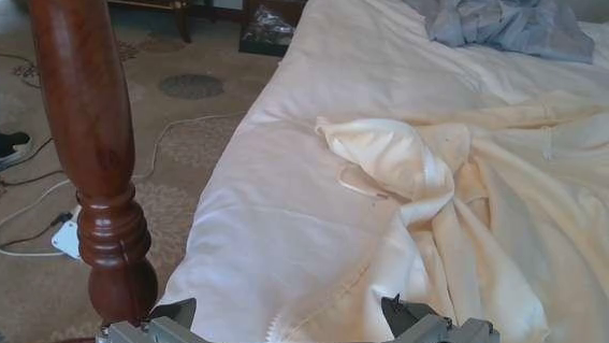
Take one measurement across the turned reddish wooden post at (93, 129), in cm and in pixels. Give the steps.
Physical span ~ 8.9 cm
Edge pixels: (54, 139), (130, 120)
Span in the image = sqrt((130 - 54)**2 + (139 - 120)**2) = 78 px
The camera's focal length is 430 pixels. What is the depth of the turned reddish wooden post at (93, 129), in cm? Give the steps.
Distance from the camera = focal length * physical span / span in the image = 430 * 8.9 / 78 = 49.1 cm
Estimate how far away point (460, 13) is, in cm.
103.8
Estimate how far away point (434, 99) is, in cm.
69.4
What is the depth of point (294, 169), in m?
0.481
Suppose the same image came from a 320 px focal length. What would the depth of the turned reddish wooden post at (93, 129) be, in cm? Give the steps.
Distance from the camera = focal length * physical span / span in the image = 320 * 8.9 / 78 = 36.5 cm
